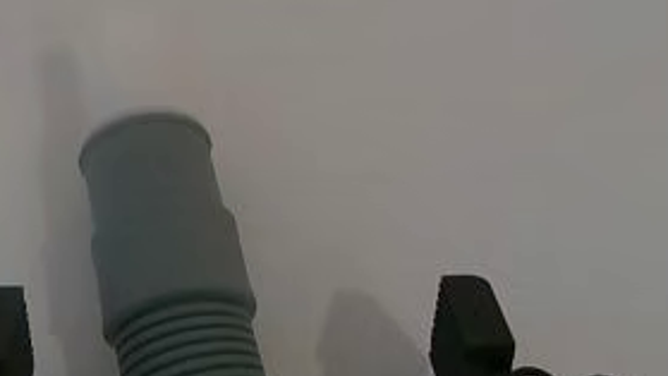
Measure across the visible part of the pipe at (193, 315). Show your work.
Actual size ≈ 2.7 cm
Opposite edges: (105, 339), (253, 299)
Apparent size = √((253 - 105)² + (339 - 299)²) = 153 px
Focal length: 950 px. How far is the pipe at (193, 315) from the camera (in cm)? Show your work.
Depth = focal length × actual size / apparent size = 950 × 2.7 / 153 = 16.8 cm
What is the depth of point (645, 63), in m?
0.221
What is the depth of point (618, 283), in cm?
19.5
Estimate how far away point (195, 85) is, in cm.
20.5
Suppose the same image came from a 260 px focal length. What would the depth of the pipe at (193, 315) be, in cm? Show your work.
Depth = focal length × actual size / apparent size = 260 × 2.7 / 153 = 4.6 cm
